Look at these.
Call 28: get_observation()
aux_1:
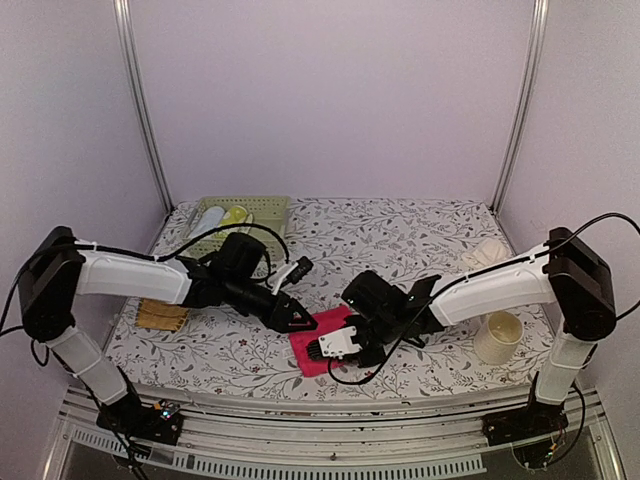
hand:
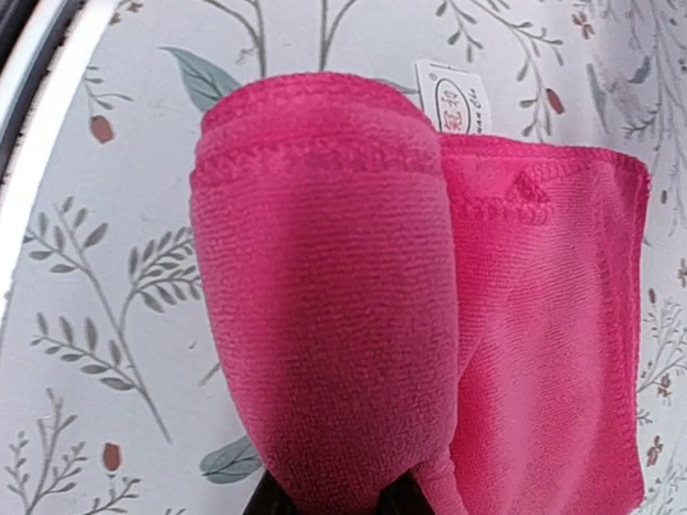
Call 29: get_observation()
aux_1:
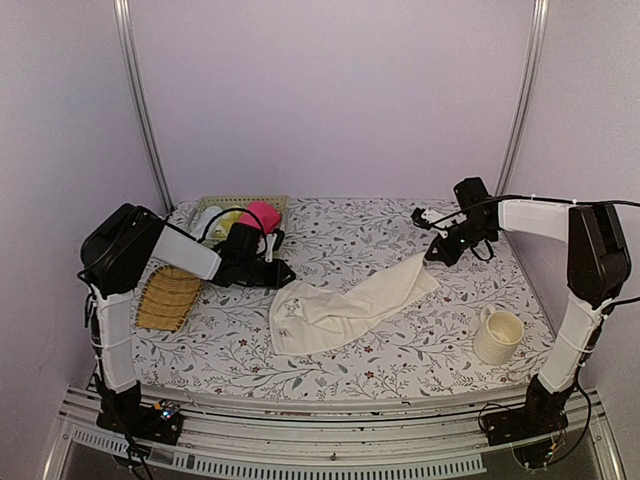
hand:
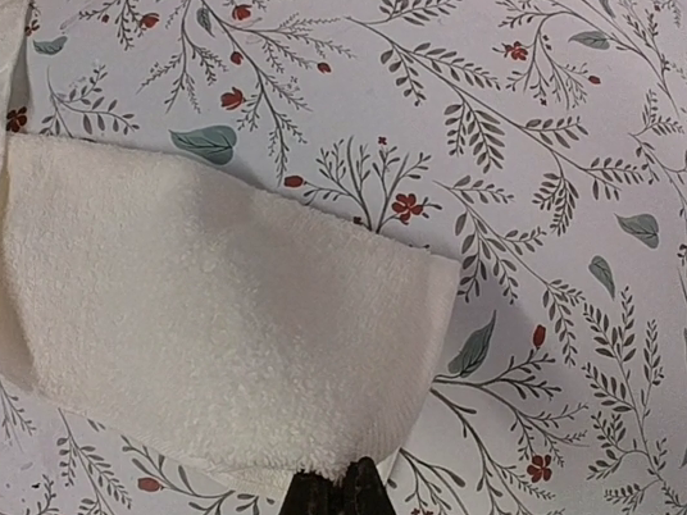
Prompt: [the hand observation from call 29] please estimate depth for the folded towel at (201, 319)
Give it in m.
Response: approximately 0.159 meters

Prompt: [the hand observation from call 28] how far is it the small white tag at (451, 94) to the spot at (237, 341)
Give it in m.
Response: approximately 0.105 meters

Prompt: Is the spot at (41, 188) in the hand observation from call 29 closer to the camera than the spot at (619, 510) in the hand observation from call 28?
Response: no

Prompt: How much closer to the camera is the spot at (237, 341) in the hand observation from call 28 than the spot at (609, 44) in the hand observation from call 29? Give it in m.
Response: 0.142 meters

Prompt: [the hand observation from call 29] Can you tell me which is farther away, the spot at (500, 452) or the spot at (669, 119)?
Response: the spot at (669, 119)

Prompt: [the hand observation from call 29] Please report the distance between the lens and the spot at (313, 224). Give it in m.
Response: approximately 0.176 meters

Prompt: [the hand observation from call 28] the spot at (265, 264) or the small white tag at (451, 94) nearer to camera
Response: the spot at (265, 264)

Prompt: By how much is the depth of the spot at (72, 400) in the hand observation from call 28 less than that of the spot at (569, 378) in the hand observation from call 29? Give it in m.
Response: 0.087 meters

